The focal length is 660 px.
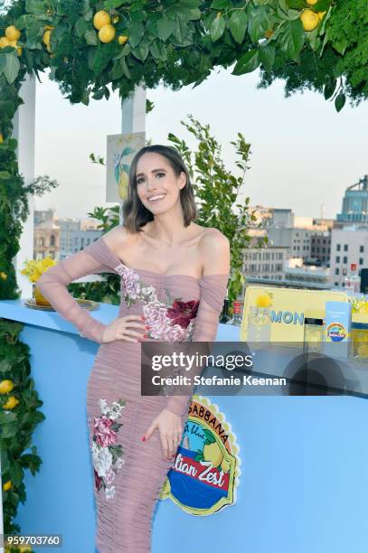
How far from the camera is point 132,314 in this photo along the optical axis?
1.76 meters

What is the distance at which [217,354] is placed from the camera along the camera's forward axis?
6.22 ft

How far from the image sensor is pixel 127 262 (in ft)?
5.97

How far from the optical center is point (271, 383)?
1.79 metres

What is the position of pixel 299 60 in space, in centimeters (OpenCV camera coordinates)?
(28, -52, 160)

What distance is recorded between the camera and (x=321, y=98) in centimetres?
187

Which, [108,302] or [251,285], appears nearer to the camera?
[251,285]

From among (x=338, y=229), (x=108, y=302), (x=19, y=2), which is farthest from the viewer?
(x=338, y=229)

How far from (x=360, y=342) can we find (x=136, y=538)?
770 millimetres

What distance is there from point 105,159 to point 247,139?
73cm

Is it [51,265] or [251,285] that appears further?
[51,265]

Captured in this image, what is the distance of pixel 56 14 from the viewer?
2.00 meters

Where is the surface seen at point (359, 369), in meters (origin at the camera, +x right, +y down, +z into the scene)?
(0.43, 0.22, 1.60)

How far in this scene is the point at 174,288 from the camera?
1697 millimetres

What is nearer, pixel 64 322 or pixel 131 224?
pixel 131 224

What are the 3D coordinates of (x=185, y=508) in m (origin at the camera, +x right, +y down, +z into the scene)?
(0.01, 0.72, 2.05)

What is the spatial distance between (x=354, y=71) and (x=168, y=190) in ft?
1.77

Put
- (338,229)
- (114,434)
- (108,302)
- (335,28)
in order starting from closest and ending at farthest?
(335,28), (114,434), (108,302), (338,229)

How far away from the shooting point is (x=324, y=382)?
5.42 ft

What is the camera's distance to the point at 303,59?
5.80 ft

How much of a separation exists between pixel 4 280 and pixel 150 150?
112cm

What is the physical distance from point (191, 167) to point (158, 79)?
0.94 m

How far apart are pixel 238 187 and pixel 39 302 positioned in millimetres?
1161
